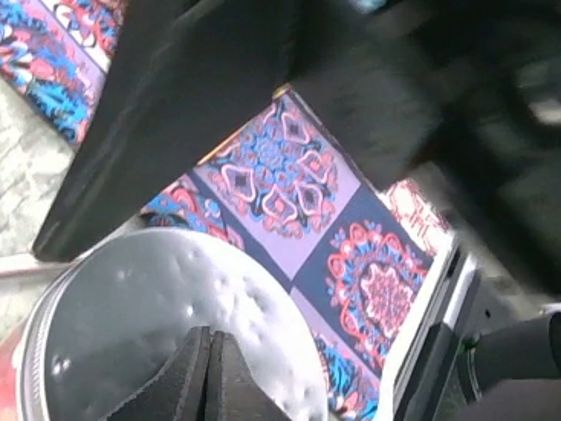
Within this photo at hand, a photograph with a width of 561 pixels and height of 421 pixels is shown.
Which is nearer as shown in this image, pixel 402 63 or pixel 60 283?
pixel 402 63

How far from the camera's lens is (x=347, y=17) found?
12.1 centimetres

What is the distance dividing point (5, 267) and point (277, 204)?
16.1 cm

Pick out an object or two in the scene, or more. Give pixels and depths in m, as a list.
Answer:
- silver lid [133,308]: 0.142 m

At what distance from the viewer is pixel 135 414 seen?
0.087m

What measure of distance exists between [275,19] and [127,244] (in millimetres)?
64

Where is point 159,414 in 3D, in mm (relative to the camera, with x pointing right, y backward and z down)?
(-18, -87, 31)

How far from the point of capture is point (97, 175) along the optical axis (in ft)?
0.405

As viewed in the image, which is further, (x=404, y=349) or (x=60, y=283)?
(x=404, y=349)

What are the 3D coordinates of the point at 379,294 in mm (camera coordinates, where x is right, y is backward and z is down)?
(60, -367, 52)

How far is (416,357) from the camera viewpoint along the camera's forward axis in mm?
365

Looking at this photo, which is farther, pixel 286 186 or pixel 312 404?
pixel 286 186

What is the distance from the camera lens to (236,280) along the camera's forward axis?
6.46 inches

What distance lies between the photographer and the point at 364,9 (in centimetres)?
11.7

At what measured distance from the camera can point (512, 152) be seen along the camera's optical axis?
0.427 ft

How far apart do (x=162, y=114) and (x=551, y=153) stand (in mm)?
71

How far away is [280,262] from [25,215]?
13.5 centimetres

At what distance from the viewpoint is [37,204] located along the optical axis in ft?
0.816
